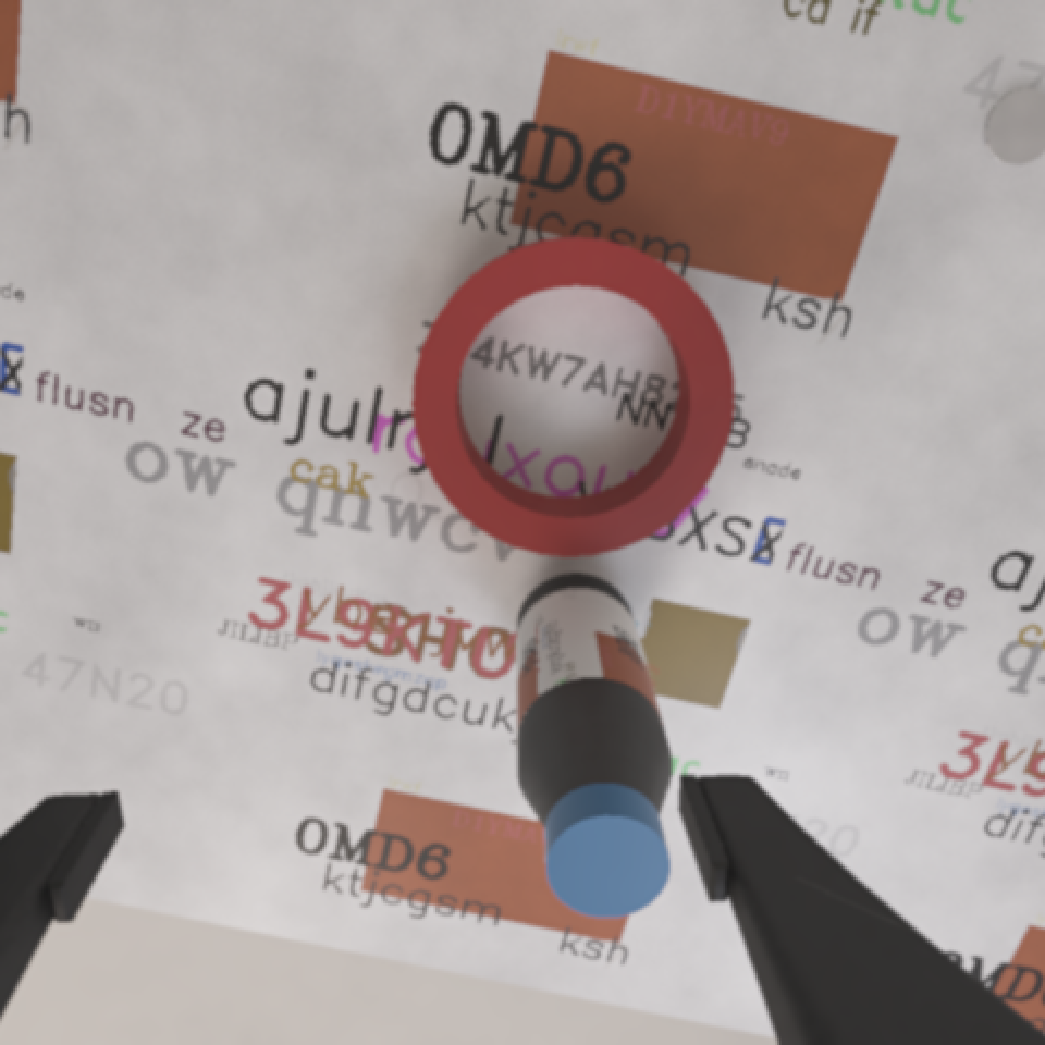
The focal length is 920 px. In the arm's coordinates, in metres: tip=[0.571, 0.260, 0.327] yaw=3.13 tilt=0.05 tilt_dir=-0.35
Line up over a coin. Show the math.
Coin: pixel (1022, 127)
Spot straight below the gripper: (477, 406)
Gap right in the picture ≈ 0.173 m
Gap up in the picture ≈ 0.086 m
Picture right, in the arm's axes = (cos(yaw), sin(yaw)) = (cos(3.13), sin(3.13)) = (-1.000, 0.012)
Picture up, in the arm's axes = (-sin(yaw), cos(yaw)) = (-0.012, -1.000)
Move = gap right × picture right + gap up × picture up = 0.173 × (-1.000, 0.012) + 0.086 × (-0.012, -1.000) = (-0.174, -0.084) m
Target = tip + move = (0.571, 0.260) + (-0.174, -0.084) = (0.397, 0.176) m
Distance to move = √((-0.174)² + (-0.084)²) = 0.193 m
Already lined up (within 0.02 m)? 0.193 ≥ 0.02, so no
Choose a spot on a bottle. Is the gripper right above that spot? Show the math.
Bottle: pixel (591, 745)
Spot straight below the gripper: (477, 406)
Gap right in the picture ≈ 0.033 m
Gap up in the picture ≈ -0.069 m
Picture right, in the arm's axes = (cos(yaw), sin(yaw)) = (cos(3.13), sin(3.13)) = (-1.000, 0.012)
Picture up, in the arm's axes = (-sin(yaw), cos(yaw)) = (-0.012, -1.000)
Move = gap right × picture right + gap up × picture up = 0.033 × (-1.000, 0.012) + (-0.069) × (-0.012, -1.000) = (-0.032, 0.069) m
Target = tip + move = (0.571, 0.260) + (-0.032, 0.069) = (0.539, 0.329) m
Distance to move = √((-0.032)² + 0.069²) = 0.076 m
Lined up (within 0.02 m)? 0.076 ≥ 0.02, so no
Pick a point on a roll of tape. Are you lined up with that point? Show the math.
Roll of tape: pixel (621, 501)
Spot straight below the gripper: (477, 406)
Gap right in the picture ≈ 0.049 m
Gap up in the picture ≈ -0.029 m
Picture right, in the arm's axes = (cos(yaw), sin(yaw)) = (cos(3.13), sin(3.13)) = (-1.000, 0.012)
Picture up, in the arm's axes = (-sin(yaw), cos(yaw)) = (-0.012, -1.000)
Move = gap right × picture right + gap up × picture up = 0.049 × (-1.000, 0.012) + (-0.029) × (-0.012, -1.000) = (-0.049, 0.030) m
Target = tip + move = (0.571, 0.260) + (-0.049, 0.030) = (0.522, 0.290) m
Distance to move = √((-0.049)² + 0.030²) = 0.057 m
Lined up (within 0.02 m)? 0.057 ≥ 0.02, so no
